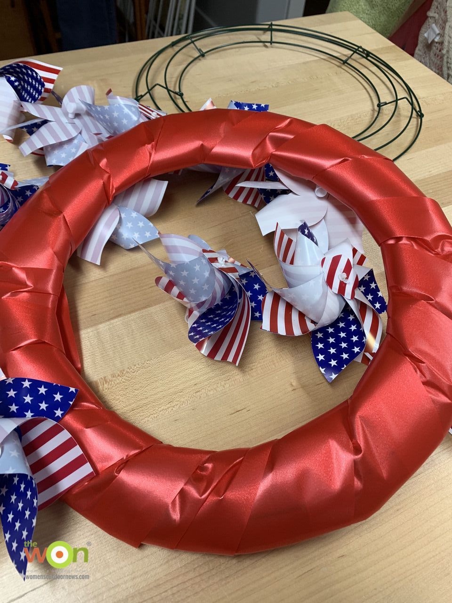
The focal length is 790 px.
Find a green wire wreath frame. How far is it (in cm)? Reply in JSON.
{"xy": [303, 44], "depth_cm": 93.8}
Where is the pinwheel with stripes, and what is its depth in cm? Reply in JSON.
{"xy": [324, 294], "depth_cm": 60.5}
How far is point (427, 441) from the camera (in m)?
0.54
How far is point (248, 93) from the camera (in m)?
0.85
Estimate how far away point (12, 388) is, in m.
0.54
